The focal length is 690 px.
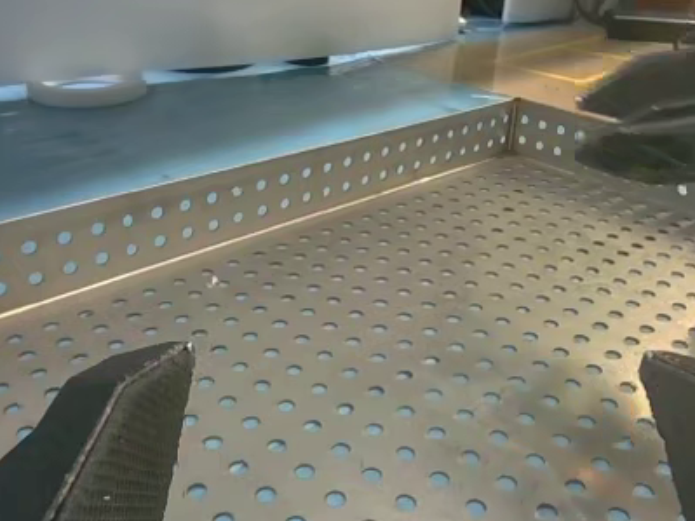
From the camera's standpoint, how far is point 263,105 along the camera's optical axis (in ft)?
1.93

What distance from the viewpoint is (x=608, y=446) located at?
0.738ft

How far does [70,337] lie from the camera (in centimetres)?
27.6

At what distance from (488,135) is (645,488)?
0.993 ft

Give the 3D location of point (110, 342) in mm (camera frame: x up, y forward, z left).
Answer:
(-33, 273, 94)

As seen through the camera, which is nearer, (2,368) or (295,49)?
(2,368)

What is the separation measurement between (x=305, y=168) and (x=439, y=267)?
0.10m

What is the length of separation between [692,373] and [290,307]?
0.716ft

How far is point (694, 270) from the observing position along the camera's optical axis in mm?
338

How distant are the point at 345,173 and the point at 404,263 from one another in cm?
8.3

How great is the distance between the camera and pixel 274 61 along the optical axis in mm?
718

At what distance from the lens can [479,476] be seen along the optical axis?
21.1 centimetres

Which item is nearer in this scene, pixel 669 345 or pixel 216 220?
pixel 669 345

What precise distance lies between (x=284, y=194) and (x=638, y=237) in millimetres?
190

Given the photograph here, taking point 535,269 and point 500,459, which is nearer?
point 500,459

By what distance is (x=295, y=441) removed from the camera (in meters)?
0.23

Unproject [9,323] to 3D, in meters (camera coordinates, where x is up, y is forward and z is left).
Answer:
(-0.026, 0.282, 0.139)

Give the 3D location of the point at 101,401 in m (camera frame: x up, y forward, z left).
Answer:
(-0.016, 0.076, 0.027)

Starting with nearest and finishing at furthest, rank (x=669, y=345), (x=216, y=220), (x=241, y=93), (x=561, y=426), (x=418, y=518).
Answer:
(x=418, y=518) < (x=561, y=426) < (x=669, y=345) < (x=216, y=220) < (x=241, y=93)

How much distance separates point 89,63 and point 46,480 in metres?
0.60

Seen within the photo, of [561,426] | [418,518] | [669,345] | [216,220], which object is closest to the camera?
[418,518]

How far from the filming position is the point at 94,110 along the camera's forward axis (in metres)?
0.57

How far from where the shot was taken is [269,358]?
26.4 cm
